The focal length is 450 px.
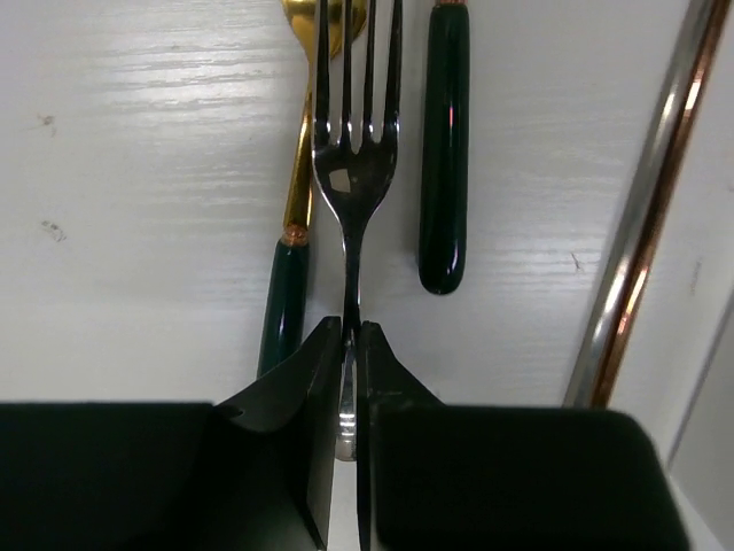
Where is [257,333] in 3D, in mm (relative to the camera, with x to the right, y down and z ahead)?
(-39, 19, 160)

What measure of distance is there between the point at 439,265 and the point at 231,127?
72 millimetres

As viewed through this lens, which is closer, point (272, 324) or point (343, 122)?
point (343, 122)

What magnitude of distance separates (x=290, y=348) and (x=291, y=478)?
0.326ft

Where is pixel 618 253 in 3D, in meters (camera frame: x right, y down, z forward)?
(0.085, -0.009, 0.152)

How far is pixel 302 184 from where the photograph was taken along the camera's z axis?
5.13 inches

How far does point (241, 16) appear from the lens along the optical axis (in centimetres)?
11.2

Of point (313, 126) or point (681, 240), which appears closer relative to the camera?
point (313, 126)

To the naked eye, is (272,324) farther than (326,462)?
Yes

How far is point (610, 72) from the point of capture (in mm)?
124

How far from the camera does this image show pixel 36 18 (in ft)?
0.361

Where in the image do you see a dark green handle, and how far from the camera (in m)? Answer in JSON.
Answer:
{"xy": [287, 293], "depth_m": 0.142}

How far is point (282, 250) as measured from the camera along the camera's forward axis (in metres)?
0.137

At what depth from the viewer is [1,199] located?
0.131 metres

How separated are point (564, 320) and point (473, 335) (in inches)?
1.34

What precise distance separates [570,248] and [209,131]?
0.391ft

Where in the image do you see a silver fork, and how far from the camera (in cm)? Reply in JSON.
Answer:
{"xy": [358, 161], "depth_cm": 12.4}

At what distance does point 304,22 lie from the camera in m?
0.112

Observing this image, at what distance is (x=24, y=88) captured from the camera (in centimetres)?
11.7
